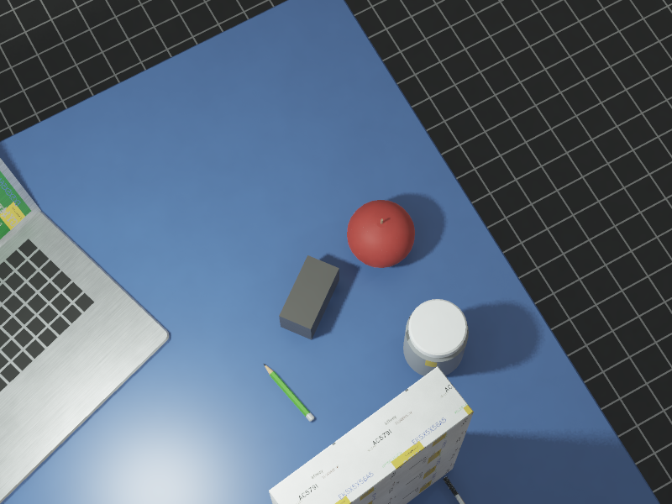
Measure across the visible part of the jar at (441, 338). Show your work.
Physical size ≈ 6.6 cm
Endpoints: (405, 333), (466, 342)
Apparent size = √((466 − 405)² + (342 − 333)²) = 62 px
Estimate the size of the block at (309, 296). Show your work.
Physical size ≈ 8.6 cm
Endpoints: (293, 332), (325, 263)
Apparent size = √((325 − 293)² + (332 − 263)²) = 76 px
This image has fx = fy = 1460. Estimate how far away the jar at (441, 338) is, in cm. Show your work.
Depth = focal length × physical size / apparent size = 1460 × 6.6 / 62 = 155.4 cm
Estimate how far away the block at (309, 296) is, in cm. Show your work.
Depth = focal length × physical size / apparent size = 1460 × 8.6 / 76 = 165.2 cm
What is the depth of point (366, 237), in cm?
162.9
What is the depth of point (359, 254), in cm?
164.4
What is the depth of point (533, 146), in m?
2.493
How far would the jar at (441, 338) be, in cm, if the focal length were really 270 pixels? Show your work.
Depth = focal length × physical size / apparent size = 270 × 6.6 / 62 = 28.7 cm
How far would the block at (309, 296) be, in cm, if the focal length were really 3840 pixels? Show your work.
Depth = focal length × physical size / apparent size = 3840 × 8.6 / 76 = 434.5 cm
